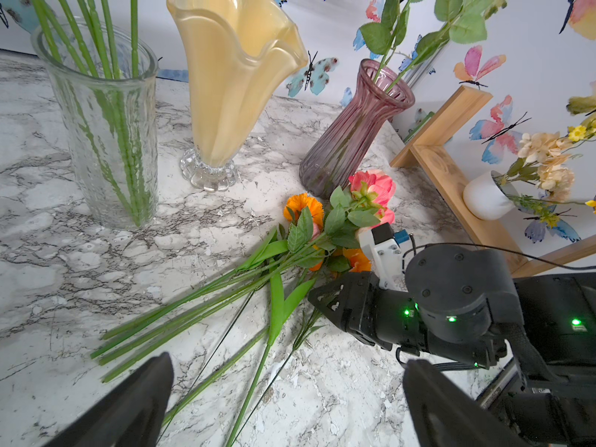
What is the depth value of point x=223, y=363? 29.2 cm.
Using depth, how far is point x=223, y=363 from point x=572, y=200? 79.9 cm.
Along the viewing direction, how far away is point x=65, y=193? 30.5 cm.
Tell me the distance between the camera and point x=572, y=200. 59.6 cm.
Distance of point x=113, y=291 from the lens? 27.7 cm.
Could you check which is nearer to the camera, point x=236, y=334 or point x=61, y=384? Point x=61, y=384.
